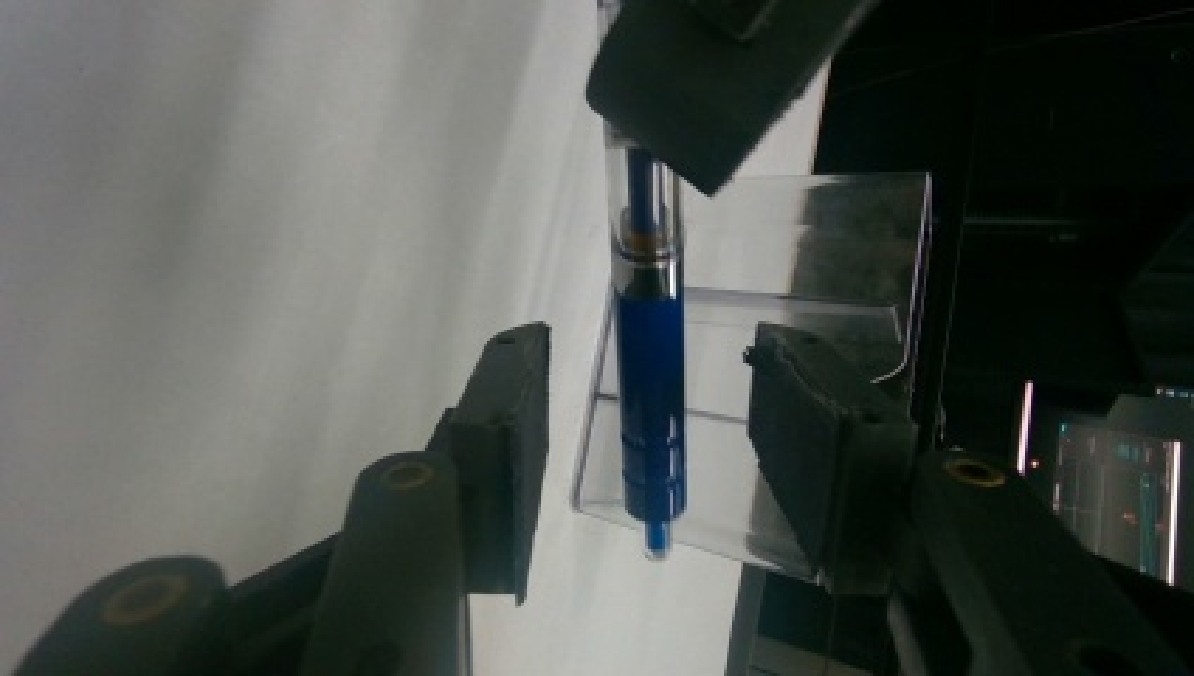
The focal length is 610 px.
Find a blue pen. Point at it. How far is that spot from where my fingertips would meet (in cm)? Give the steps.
Where the fingertips would meet: pixel (644, 373), depth ~ 11.2 cm
Blue pen: pixel (649, 232), depth ~ 9.5 cm
Ahead = object depth - fingertip depth = 9.5 - 11.2 = -1.7 cm
Right of the fingertips ~ -0.1 cm
Down from the fingertips ~ -2.3 cm
Total distance = sqrt(ahead**2 + right**2 + down**2) = sqrt((-1.7)**2 + (-0.1)**2 + (-2.3)**2) = 2.9 cm
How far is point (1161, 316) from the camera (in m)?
1.948
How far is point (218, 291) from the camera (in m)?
0.108
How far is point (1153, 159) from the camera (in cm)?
159.9
